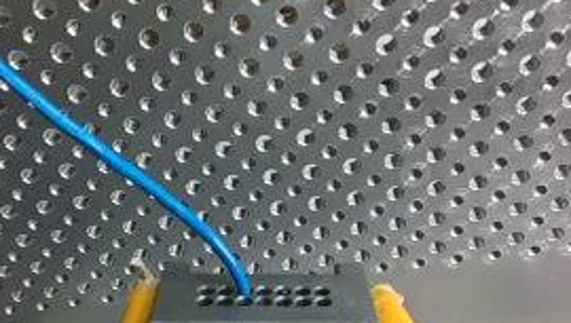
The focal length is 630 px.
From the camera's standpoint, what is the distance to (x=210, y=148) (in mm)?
308

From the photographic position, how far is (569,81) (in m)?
0.292

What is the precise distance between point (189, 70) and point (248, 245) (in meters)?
0.107

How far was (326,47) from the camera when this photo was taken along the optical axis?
281 millimetres

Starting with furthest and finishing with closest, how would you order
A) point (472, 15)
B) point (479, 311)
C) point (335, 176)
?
1. point (479, 311)
2. point (335, 176)
3. point (472, 15)

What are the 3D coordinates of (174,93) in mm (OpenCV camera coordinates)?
(-51, -31, 292)

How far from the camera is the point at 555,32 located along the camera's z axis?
0.281 metres

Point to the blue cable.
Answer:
(77,131)

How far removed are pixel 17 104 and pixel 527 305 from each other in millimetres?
295

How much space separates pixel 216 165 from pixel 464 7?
13.2 cm

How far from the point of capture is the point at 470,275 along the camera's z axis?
1.165 feet

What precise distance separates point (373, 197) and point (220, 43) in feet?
0.363

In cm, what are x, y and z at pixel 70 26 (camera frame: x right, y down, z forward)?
(-9.3, -5.8, 27.7)

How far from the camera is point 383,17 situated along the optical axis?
274 millimetres

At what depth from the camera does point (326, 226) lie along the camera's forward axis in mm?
336

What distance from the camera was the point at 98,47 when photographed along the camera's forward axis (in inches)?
11.08

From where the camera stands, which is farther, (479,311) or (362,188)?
(479,311)

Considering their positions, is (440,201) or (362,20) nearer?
(362,20)
